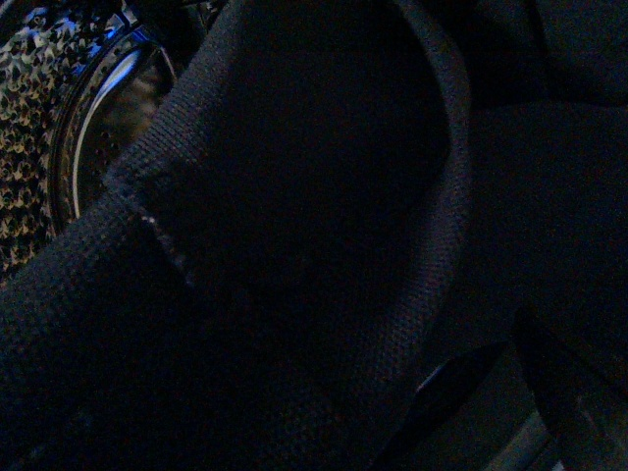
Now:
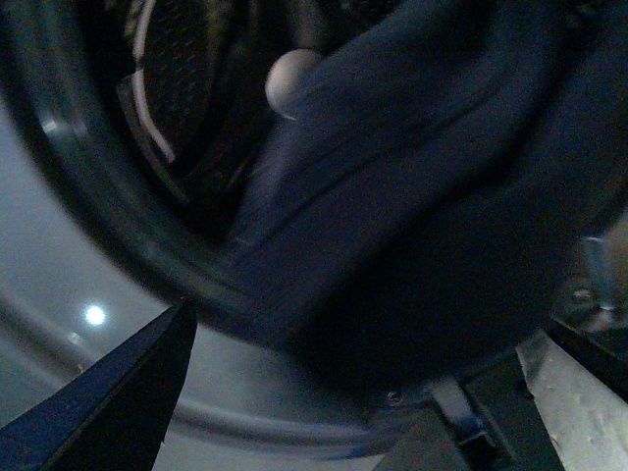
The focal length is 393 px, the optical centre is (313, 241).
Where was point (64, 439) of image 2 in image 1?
on the gripper
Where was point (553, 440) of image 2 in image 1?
on the gripper
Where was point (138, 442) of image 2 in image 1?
on the gripper
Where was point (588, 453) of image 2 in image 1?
on the gripper
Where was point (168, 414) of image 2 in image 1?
on the gripper
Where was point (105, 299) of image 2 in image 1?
out of view
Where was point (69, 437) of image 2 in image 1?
on the gripper
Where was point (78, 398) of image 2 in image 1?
on the gripper
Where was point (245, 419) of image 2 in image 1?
out of view
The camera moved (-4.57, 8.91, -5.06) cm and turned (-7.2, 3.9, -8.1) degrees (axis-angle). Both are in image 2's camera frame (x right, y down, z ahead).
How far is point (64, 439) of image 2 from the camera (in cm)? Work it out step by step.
Match in image 1: it moves with the camera, so can't triangulate
Depth ≈ 5.8 cm
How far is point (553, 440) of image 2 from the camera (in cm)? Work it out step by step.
Match in image 1: it moves with the camera, so can't triangulate
Depth ≈ 8.6 cm
